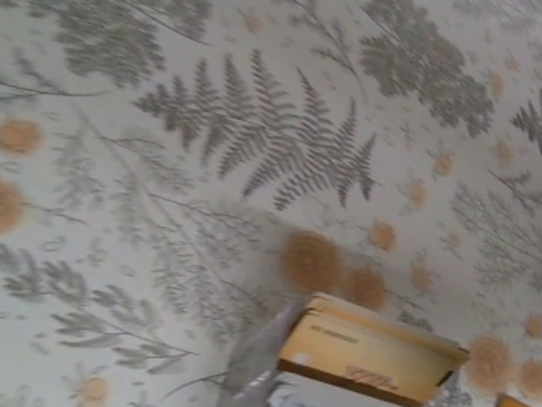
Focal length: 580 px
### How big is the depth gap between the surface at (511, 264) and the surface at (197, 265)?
roughly 8.7cm

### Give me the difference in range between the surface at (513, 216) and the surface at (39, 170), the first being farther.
roughly 11.6cm

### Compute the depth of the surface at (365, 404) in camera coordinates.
roughly 27.2cm

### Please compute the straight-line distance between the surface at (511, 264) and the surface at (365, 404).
roughly 19.8cm

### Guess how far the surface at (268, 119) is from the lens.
roughly 36.5cm

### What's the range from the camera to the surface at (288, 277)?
roughly 34.2cm

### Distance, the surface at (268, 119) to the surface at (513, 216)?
roughly 20.2cm

